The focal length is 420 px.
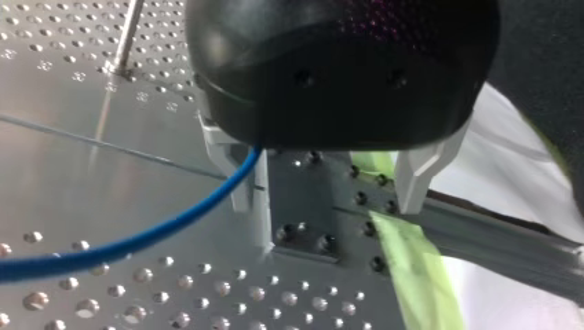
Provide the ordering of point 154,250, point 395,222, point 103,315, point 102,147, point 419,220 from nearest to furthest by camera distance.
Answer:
point 103,315
point 154,250
point 102,147
point 395,222
point 419,220

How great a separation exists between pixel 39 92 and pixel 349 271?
0.216m

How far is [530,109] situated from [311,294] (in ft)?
2.136

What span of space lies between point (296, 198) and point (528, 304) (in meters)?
0.213

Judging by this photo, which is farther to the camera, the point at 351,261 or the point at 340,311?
the point at 351,261

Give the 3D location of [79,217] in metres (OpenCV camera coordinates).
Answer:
(-0.107, 0.020, 0.206)

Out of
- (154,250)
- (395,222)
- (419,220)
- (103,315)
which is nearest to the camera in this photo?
(103,315)

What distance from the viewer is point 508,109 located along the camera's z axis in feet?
2.364

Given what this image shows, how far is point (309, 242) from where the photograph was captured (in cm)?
26.3

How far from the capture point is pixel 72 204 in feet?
0.686

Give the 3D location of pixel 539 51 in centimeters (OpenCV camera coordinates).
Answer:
(40.7, -21.3, 70.5)

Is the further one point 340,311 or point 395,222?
point 395,222

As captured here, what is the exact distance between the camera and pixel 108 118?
0.845 feet

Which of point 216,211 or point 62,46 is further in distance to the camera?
point 62,46

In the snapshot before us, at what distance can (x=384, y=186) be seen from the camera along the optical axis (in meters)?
0.355

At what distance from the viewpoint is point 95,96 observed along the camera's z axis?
26.5cm

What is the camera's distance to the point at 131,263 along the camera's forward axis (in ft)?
0.667

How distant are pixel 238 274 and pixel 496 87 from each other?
0.702 metres

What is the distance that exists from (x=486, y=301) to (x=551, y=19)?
0.579 m

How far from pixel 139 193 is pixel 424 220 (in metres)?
0.242

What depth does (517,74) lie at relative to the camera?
73.6 cm

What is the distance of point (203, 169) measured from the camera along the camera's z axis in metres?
0.267

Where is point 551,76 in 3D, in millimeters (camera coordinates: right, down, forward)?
(422, -169, 695)
